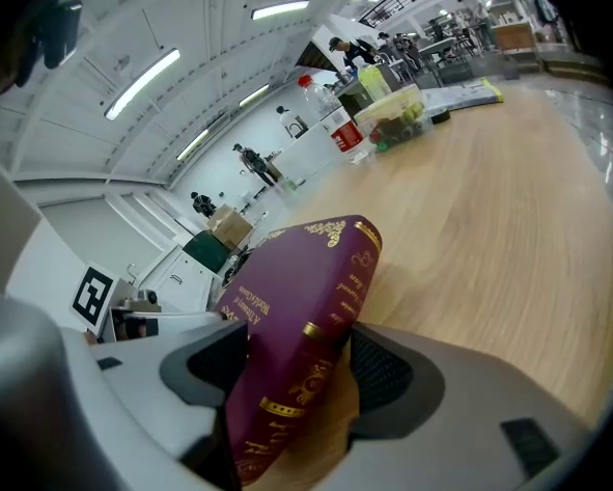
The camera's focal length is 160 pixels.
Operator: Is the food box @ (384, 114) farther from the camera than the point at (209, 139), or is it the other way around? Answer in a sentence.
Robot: It's the point at (209, 139).
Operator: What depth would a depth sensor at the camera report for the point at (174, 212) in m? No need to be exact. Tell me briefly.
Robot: Roughly 3.3 m.
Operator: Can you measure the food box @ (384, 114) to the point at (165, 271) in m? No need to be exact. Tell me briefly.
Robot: roughly 1.8 m
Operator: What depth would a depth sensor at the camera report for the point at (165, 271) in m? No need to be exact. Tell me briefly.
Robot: Around 1.1 m.
